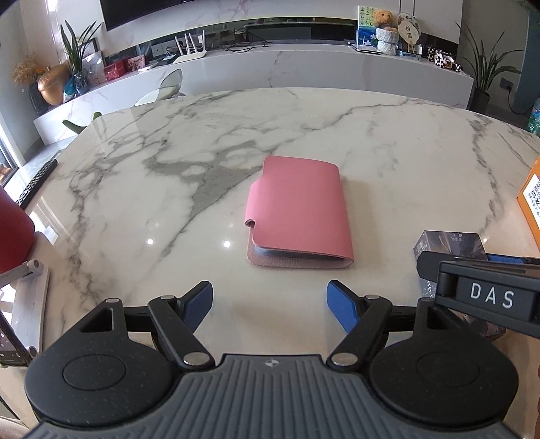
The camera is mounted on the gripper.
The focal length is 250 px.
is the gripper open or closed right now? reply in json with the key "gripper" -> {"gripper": "open"}
In terms of depth, which comes first from the camera: the surface at (227, 21) or the surface at (168, 202)? -> The surface at (168, 202).
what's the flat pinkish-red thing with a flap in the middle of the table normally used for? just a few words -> holding cards and cash
What's the distance between the surface at (194, 27) and the pink wallet at (300, 212)? -> 1652 mm.
Along the viewing direction, how far away is the pink wallet at (300, 212)? -> 179 mm.
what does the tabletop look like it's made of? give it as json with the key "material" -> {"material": "marble or marble-look stone"}
